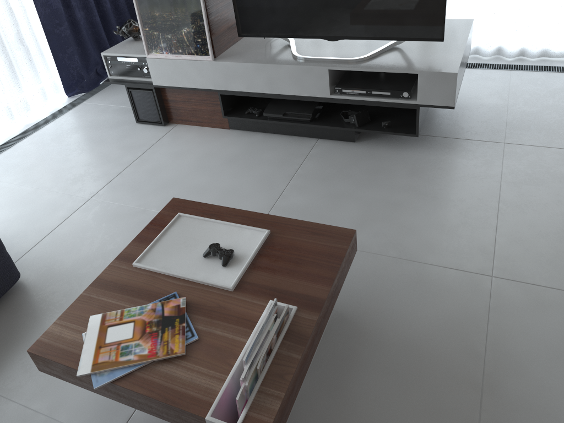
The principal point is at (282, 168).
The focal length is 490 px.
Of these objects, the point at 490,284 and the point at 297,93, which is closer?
the point at 490,284

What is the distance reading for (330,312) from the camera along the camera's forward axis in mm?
1575

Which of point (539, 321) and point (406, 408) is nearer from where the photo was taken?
point (406, 408)

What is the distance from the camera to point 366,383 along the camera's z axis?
1.63 metres

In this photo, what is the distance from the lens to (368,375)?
165 cm

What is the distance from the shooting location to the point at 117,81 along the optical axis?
340cm

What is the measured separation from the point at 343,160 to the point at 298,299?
4.56ft

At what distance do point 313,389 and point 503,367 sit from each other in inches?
25.1

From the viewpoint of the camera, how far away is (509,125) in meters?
2.92

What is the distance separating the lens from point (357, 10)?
2.65 m

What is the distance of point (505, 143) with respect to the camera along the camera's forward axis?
2.75 m

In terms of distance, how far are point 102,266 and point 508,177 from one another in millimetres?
2047

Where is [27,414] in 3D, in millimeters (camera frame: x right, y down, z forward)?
(-872, 845, 1669)

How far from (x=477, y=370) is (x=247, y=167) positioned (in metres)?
1.64

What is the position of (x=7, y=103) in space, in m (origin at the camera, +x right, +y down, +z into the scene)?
(-2.01, -0.47, 3.57)

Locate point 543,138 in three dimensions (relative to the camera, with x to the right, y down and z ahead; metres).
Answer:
(1.48, -0.17, 2.75)

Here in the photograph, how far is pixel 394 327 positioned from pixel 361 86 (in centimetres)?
138

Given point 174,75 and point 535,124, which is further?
point 174,75

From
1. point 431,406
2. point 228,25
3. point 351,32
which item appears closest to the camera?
point 431,406

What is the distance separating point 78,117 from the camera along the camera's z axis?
3.73 meters

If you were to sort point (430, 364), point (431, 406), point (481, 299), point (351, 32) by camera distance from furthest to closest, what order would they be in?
point (351, 32), point (481, 299), point (430, 364), point (431, 406)

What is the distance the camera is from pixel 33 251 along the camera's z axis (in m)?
2.42

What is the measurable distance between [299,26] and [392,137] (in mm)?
862
